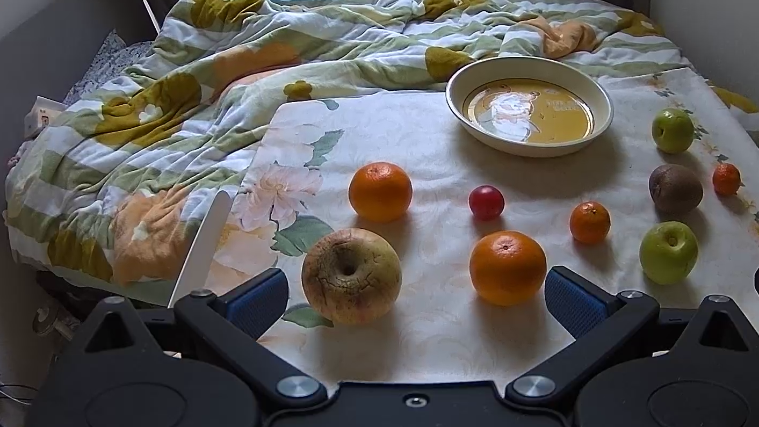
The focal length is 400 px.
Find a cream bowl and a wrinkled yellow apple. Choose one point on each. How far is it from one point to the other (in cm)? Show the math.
Cream bowl: at (529, 113), depth: about 46.9 cm
Wrinkled yellow apple: at (351, 276), depth: about 26.6 cm
Offset in the image plane: about 23.4 cm
Depth offset = 46.9 - 26.6 = 20.3 cm
Distance = sqrt(offset in the image plane^2 + depth offset^2) = sqrt(23.4^2 + 20.3^2) = 31.0 cm
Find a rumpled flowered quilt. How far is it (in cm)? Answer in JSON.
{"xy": [164, 106], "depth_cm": 89.4}
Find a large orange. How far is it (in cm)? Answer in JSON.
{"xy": [508, 267], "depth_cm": 27.2}
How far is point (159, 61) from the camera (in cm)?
96.5
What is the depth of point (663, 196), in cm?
33.2
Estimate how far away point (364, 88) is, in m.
0.879
